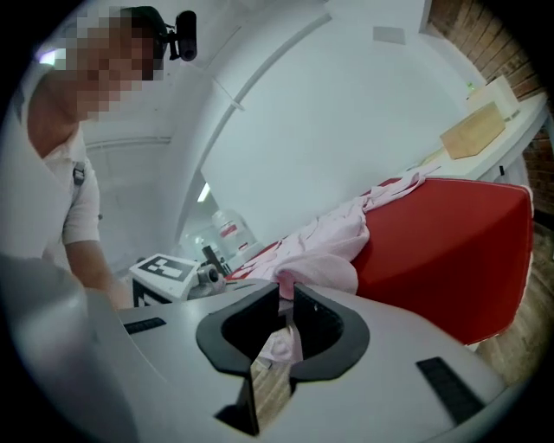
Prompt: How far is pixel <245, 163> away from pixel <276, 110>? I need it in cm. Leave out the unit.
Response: 53.9

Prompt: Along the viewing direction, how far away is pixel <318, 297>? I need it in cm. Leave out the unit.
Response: 7.6

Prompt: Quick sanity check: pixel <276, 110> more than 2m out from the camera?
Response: no

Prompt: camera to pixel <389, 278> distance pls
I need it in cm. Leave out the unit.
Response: 13.1

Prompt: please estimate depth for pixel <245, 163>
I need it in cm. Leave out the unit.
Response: 115.6

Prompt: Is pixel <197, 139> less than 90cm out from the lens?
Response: no

